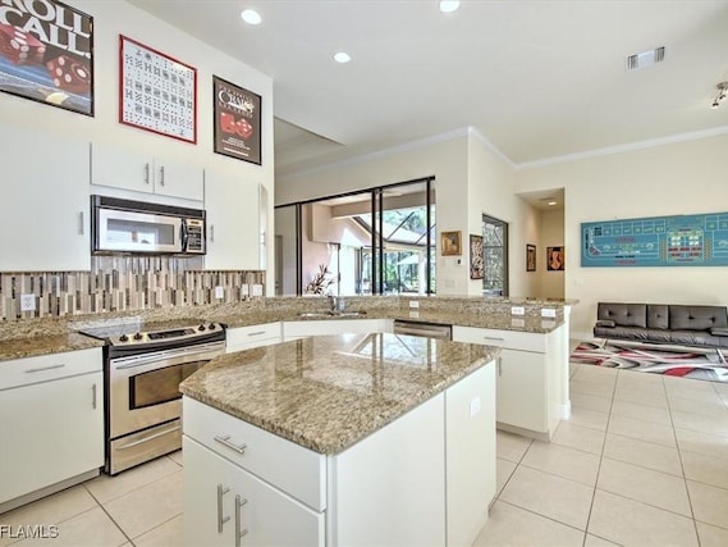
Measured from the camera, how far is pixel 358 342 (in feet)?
6.44

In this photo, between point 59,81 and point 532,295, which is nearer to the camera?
point 59,81

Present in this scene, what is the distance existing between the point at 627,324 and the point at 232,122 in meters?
5.98

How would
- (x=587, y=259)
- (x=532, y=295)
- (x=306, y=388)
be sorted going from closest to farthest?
(x=306, y=388) → (x=587, y=259) → (x=532, y=295)

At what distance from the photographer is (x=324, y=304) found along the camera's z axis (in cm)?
392

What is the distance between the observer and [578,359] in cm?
480

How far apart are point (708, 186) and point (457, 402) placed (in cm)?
616

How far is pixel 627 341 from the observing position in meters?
5.06

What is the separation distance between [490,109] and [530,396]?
10.7 feet

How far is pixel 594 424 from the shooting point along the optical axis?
2.85 m

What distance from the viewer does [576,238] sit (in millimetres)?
6162

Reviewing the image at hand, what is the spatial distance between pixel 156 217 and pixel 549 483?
311 cm

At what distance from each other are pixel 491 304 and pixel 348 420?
273cm

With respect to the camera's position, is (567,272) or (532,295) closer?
(567,272)

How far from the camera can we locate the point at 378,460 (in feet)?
3.32

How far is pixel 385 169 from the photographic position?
5.47m

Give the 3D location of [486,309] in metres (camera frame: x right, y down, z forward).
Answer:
(1.19, 0.34, 3.41)

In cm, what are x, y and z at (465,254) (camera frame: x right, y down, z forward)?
(134, -25, 467)

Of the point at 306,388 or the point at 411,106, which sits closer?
the point at 306,388

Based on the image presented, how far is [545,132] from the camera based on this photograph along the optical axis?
4960 millimetres

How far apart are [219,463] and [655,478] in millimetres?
2482

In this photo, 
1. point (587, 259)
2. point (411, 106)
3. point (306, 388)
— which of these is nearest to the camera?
point (306, 388)

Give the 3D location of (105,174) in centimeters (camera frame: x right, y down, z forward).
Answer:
(-168, -64, 242)
